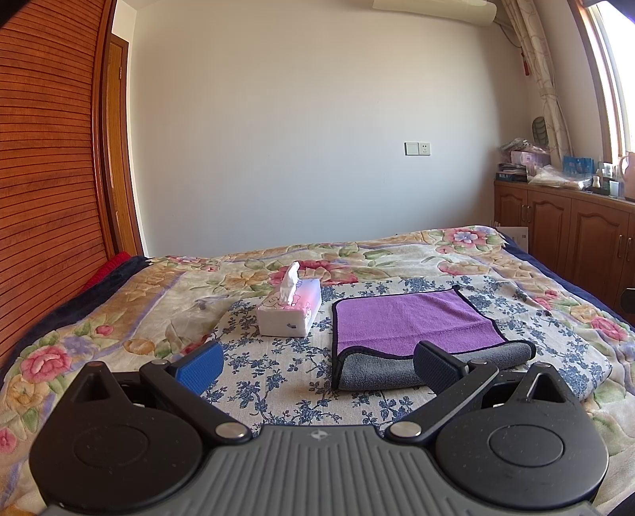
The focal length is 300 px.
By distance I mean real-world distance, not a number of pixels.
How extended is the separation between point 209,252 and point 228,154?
0.664 m

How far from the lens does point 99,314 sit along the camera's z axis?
585 millimetres

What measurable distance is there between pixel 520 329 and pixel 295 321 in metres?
0.409

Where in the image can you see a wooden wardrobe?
[44, 159]

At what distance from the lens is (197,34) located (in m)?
1.382

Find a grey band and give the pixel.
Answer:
(381, 369)

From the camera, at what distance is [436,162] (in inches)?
68.20

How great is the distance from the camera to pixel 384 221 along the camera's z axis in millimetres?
1864

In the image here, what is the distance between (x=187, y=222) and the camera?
1.842m

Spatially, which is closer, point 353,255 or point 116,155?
point 353,255

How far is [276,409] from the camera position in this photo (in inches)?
13.40

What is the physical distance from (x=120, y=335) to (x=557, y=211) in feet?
6.120

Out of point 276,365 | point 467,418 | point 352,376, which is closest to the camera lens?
point 467,418

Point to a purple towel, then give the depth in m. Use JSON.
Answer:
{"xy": [409, 318], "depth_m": 0.534}

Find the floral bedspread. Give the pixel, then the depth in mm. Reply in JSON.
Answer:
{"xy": [119, 318], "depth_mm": 604}

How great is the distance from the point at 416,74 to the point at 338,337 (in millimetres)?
1851

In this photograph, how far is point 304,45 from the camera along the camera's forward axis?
146.5cm

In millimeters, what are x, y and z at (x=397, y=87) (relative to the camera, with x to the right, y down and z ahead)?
(489, -1202, 1570)

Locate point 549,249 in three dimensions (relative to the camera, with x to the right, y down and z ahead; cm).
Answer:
(125.9, -14.1, 127.1)

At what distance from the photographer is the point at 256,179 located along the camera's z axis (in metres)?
1.765

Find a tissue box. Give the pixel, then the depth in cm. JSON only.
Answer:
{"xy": [290, 314], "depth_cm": 50.4}

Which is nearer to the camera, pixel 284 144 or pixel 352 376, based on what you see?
pixel 352 376
